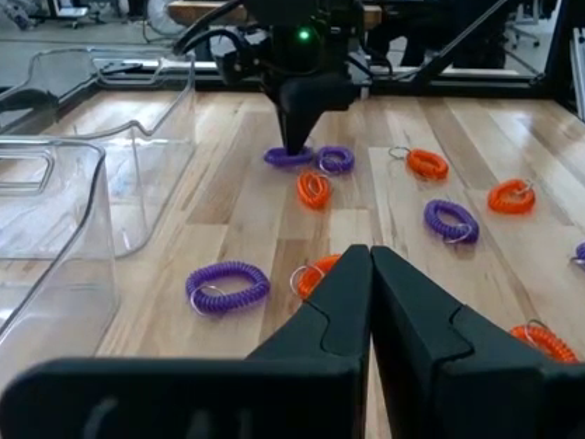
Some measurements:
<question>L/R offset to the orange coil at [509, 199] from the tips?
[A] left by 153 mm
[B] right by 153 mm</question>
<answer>B</answer>
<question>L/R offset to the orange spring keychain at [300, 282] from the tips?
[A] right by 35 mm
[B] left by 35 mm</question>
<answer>B</answer>
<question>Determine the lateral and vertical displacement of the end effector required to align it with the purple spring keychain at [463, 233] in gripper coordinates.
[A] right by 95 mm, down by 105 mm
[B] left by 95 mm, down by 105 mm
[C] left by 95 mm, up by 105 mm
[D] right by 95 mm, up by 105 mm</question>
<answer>A</answer>
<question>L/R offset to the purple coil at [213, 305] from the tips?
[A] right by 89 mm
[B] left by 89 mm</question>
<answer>B</answer>
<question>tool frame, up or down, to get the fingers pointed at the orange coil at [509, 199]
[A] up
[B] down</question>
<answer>B</answer>
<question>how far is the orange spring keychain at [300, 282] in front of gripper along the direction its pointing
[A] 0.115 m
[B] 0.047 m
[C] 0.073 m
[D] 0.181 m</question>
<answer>D</answer>
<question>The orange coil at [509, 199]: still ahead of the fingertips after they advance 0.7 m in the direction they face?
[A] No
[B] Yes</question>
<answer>A</answer>
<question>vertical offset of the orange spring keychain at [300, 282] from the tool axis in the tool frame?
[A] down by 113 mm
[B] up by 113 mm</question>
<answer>A</answer>
